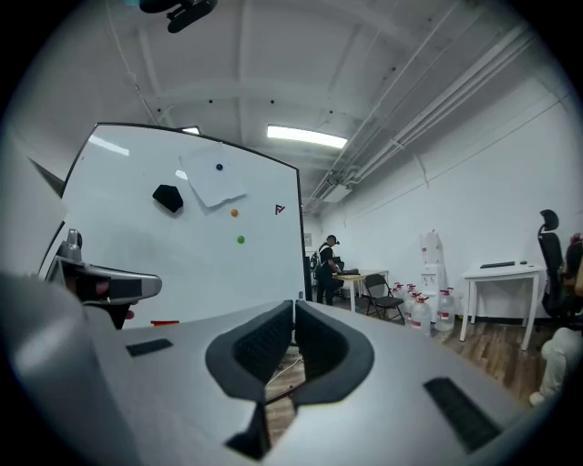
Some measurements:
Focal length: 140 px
Input: Can you tell how far the spot at pixel x=228, y=117 is from the camera? Answer in cm.
Output: 205
Input: Identify the one closer to the camera: the spot at pixel x=386, y=292 or the spot at pixel x=366, y=194.
Output: spot at pixel x=386, y=292
Input: camera to the spot at pixel x=330, y=220 longer than camera to the spot at pixel x=314, y=197? (yes/no)
Output: yes
Input: Give me the depth of the spot at pixel x=326, y=135. Answer in cm.
Output: 175
Input: Determine whether the spot at pixel x=237, y=199 is located at a distance greater than 100 centimeters from the camera. (yes/no)
Output: no
Input: Now find how far the spot at pixel x=314, y=197 is from the spot at pixel x=326, y=135. Answer in cm.
Output: 271
Input: I'm wondering how far the spot at pixel x=228, y=117 is from the spot at pixel x=366, y=194. Answer in cm.
Output: 360
